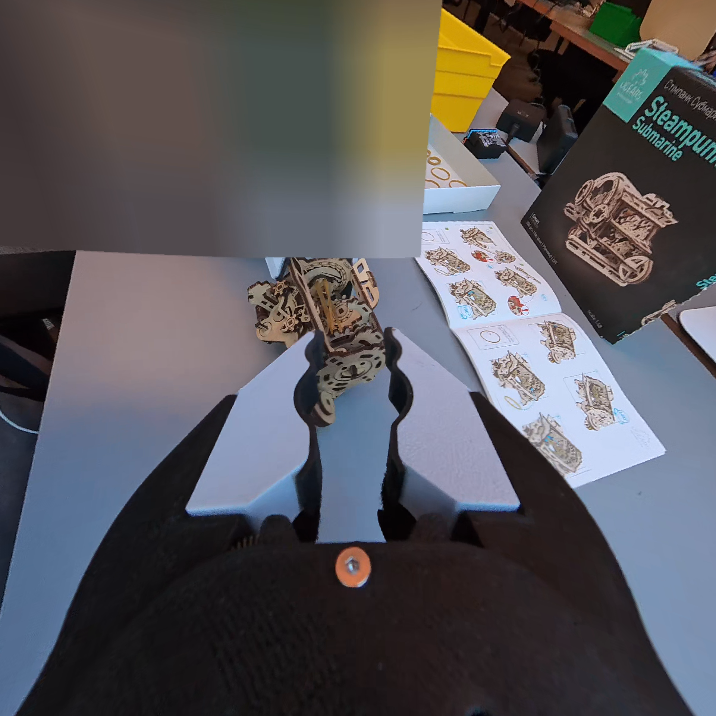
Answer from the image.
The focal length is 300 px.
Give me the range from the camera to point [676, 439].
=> approx. 26.5 cm
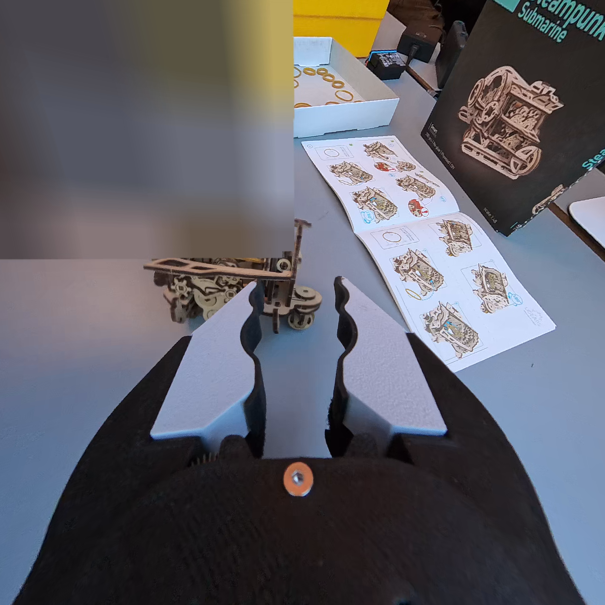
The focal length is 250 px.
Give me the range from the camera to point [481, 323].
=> approx. 22.6 cm
